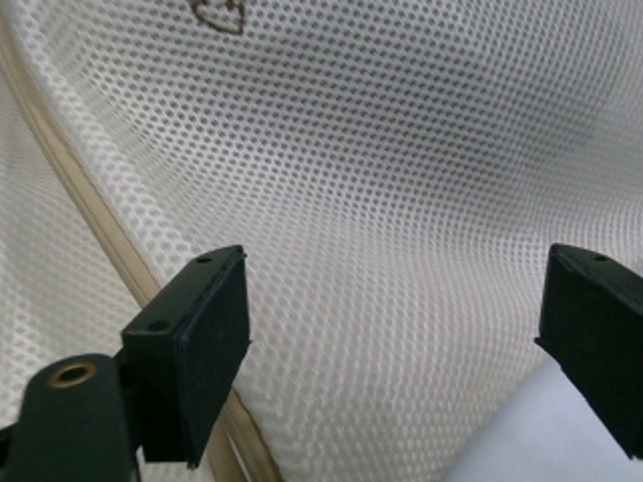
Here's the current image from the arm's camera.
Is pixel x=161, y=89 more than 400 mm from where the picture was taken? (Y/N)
N.
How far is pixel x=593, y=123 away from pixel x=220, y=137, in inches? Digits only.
7.1
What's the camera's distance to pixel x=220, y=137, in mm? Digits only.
175
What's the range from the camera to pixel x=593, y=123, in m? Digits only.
0.207
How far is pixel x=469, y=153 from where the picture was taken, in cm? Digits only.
19.6
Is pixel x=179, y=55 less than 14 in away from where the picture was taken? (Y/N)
Y.
